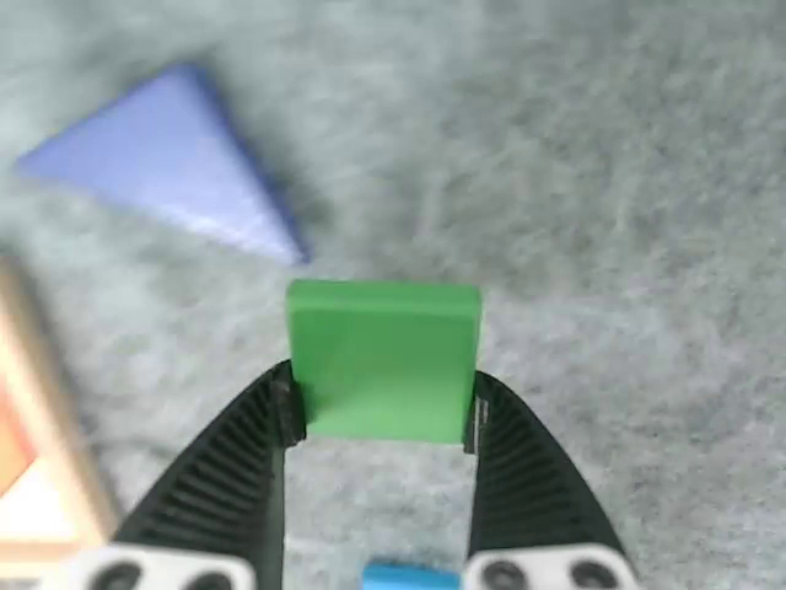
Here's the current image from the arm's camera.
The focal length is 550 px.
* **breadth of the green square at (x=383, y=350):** 4 cm
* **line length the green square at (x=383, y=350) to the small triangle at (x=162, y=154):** 6 cm
